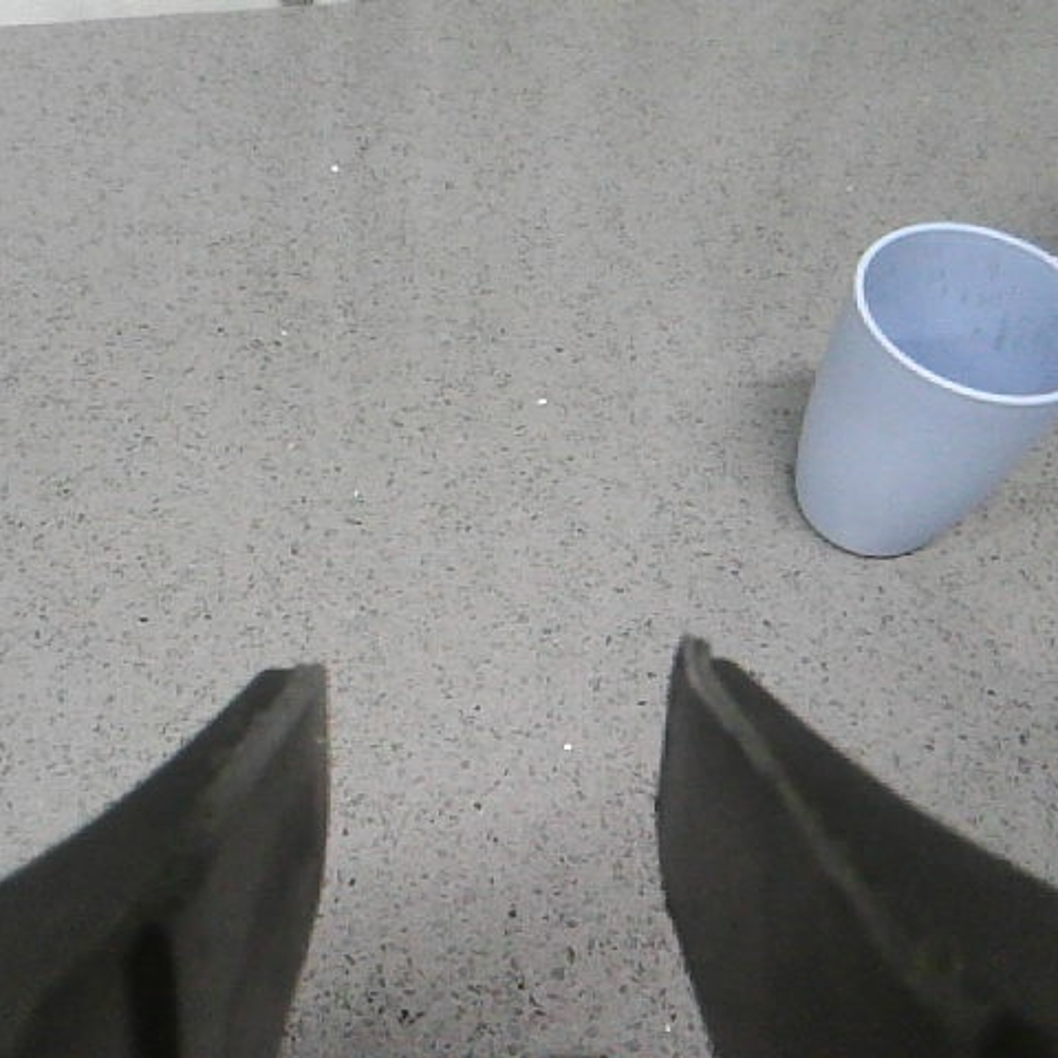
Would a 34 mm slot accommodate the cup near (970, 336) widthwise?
no
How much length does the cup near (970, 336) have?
Probably 115 mm.
